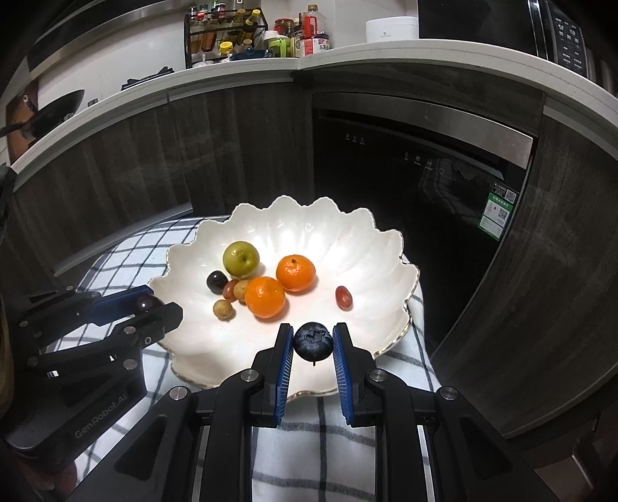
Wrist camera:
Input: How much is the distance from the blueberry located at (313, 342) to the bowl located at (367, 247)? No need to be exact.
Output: 8 inches
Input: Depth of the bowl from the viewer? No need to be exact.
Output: 11 inches
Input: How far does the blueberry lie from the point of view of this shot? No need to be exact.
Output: 4 inches
